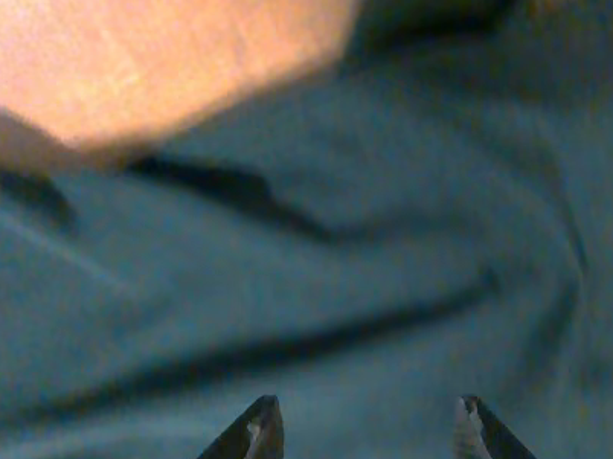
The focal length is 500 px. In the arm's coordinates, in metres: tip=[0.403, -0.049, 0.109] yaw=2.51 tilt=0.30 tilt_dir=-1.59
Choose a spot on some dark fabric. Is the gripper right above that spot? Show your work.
Dark fabric: pixel (415, 238)
Spot straight below the gripper: (419, 286)
Offset right in the picture: about -0.002 m
Offset up in the picture: about 0.020 m
Picture right, in the arm's axes = (cos(yaw), sin(yaw)) = (cos(2.51), sin(2.51)) = (-0.807, 0.590)
Picture up, in the arm's axes = (-sin(yaw), cos(yaw)) = (-0.590, -0.807)
Move = offset right * picture right + offset up * picture up = -0.002 * (-0.807, 0.590) + 0.020 * (-0.590, -0.807) = (-0.010, -0.017) m
New position = tip + move = (0.403, -0.049) + (-0.010, -0.017) = (0.393, -0.066) m
Length of the move = sqrt((-0.010)^2 + (-0.017)^2) = 0.01972 m
Lined up (within 0.02 m)? 0.01972 < 0.02, so yes
